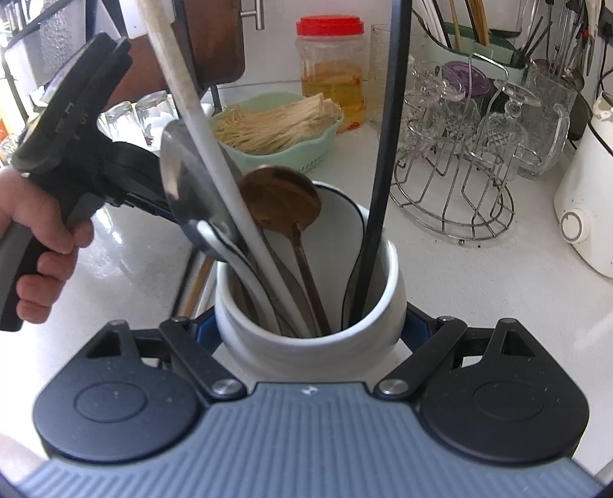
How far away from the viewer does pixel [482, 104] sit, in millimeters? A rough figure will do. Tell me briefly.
Maybe 252 mm.

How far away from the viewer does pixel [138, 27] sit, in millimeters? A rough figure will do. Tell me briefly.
Maybe 214 mm.

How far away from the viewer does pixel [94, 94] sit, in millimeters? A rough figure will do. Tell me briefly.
Maybe 109 mm.

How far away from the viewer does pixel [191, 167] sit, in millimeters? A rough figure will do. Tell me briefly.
Maybe 74 mm.

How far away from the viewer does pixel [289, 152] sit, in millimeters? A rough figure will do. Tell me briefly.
Maybe 259 mm.

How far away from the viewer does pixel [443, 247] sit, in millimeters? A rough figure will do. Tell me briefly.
Maybe 257 mm.

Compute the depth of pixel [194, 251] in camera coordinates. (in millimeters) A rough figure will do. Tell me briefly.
Approximately 263 mm.

